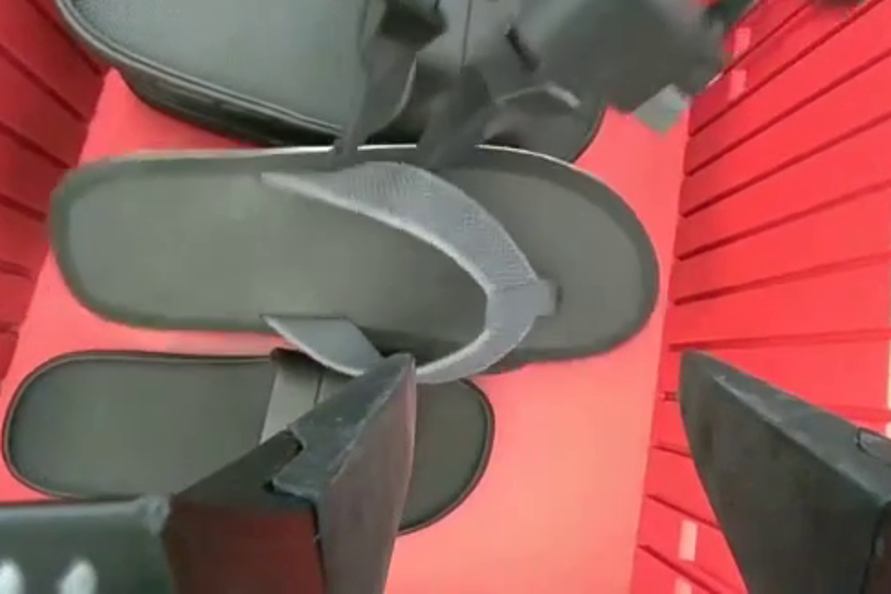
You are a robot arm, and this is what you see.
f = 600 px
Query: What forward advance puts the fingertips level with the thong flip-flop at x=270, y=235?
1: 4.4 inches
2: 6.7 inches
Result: 2
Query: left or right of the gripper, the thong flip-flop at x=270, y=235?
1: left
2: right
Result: 1
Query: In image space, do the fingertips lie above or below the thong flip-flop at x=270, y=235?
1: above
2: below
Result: 2
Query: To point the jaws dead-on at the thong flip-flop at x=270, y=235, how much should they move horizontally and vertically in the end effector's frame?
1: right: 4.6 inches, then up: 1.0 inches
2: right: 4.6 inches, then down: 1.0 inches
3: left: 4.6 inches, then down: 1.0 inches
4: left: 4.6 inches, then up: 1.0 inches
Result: 3
